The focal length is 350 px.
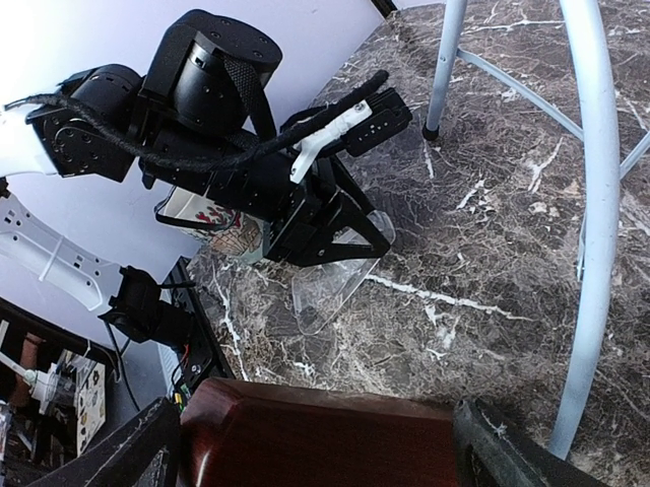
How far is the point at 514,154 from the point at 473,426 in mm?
294

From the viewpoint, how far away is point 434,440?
0.117 meters

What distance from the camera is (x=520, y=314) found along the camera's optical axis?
0.748ft

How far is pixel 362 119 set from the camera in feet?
0.712

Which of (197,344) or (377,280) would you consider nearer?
(377,280)

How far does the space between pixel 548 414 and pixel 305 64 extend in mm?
700

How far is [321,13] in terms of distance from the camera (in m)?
0.622

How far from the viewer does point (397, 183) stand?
38.2 cm

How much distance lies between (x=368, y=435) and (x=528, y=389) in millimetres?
163

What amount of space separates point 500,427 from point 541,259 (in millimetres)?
213

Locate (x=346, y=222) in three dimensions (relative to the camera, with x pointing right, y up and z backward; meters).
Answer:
(0.023, 0.016, -0.255)

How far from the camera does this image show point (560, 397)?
0.179 meters

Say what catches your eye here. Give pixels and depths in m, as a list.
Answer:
- metronome [315,446]: 0.095 m

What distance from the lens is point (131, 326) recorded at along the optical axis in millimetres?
412

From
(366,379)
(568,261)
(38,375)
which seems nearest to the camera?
(568,261)

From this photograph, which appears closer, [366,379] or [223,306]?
[366,379]

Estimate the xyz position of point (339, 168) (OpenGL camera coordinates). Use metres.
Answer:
(0.021, 0.065, -0.294)

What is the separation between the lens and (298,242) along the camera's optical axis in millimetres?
253
